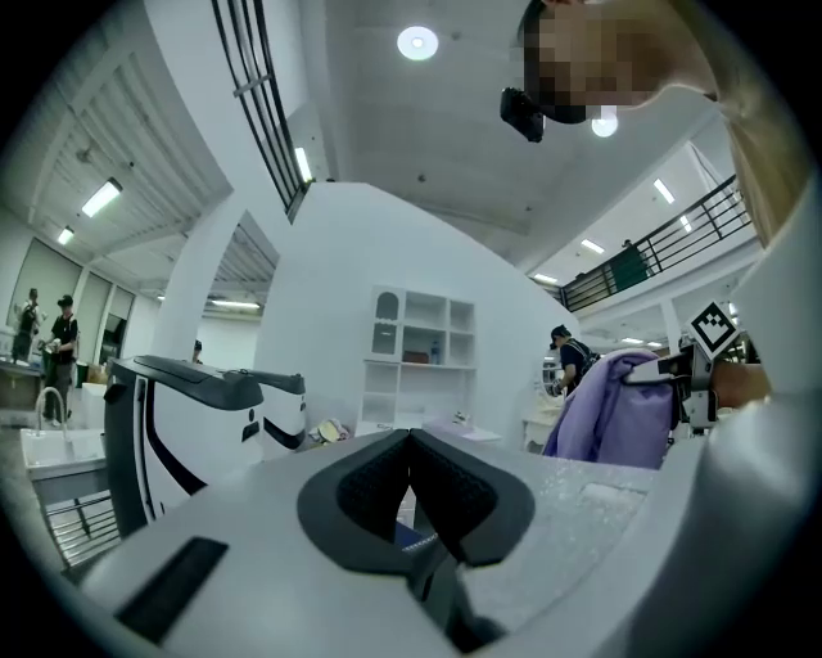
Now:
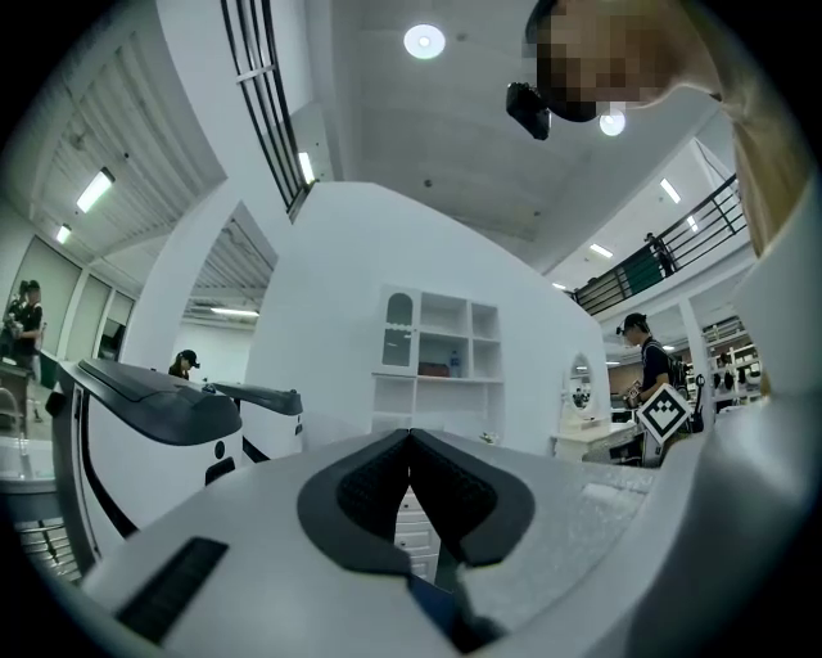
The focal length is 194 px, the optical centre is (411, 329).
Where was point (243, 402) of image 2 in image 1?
[259, 384]
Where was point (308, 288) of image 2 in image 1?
[308, 285]
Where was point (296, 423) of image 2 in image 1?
[300, 401]
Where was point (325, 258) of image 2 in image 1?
[322, 258]
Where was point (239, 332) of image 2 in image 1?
[240, 322]
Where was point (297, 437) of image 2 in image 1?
[301, 413]
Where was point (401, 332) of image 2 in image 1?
[388, 325]
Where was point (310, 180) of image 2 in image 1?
[307, 179]
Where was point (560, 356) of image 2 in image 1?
[534, 348]
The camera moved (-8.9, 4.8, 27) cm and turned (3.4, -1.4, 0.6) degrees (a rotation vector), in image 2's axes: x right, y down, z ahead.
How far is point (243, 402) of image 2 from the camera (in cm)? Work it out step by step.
Same point in image 1: (259, 384)
Lens distortion: too large to triangulate
Depth by eye: about 82.1 cm
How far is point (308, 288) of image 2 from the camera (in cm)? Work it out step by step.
Same point in image 1: (308, 285)
Lens distortion: too large to triangulate
Depth by eye: about 176.7 cm
